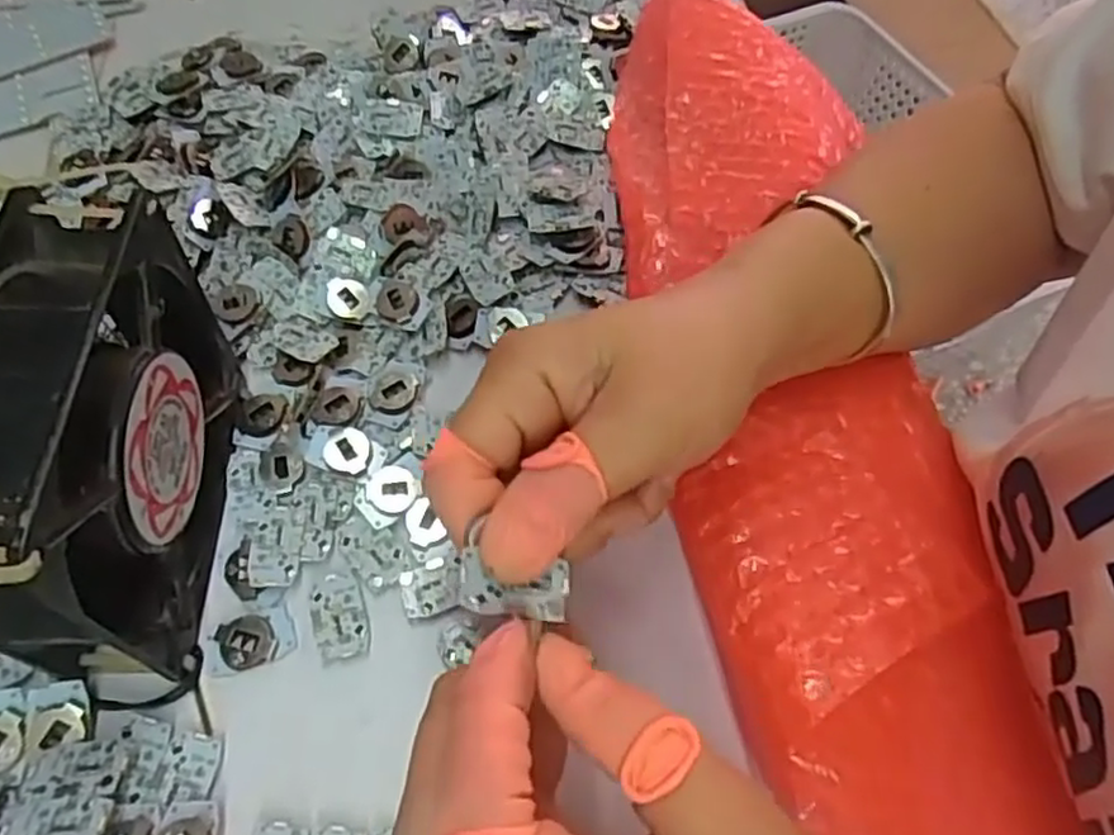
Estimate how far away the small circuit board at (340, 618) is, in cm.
28.5
